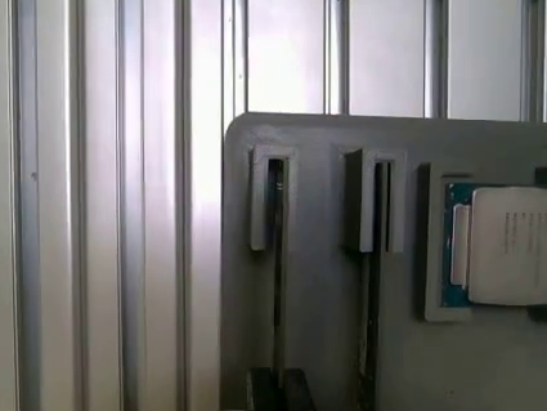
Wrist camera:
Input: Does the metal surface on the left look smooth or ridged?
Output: It looks ridged, with long parallel grooves.
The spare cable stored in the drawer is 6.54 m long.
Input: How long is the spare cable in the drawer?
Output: 6.54 m
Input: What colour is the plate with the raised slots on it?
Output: The plate is grey.
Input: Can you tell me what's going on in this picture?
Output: A grey plate with raised slots and a computer processor in a holder sits on a ribbed silvery metal surface.
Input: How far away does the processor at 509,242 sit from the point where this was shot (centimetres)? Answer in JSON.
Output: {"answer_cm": 18.6}
